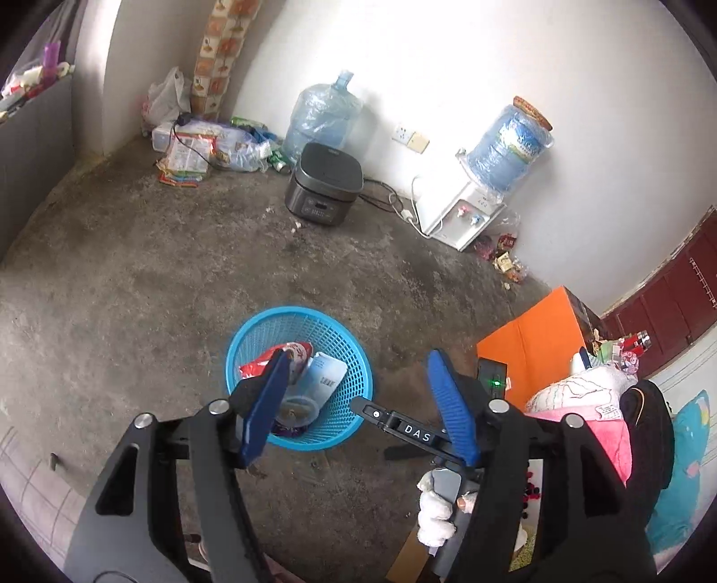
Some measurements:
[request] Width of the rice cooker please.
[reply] roughly 22.4 cm
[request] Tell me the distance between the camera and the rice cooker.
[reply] roughly 82.5 cm
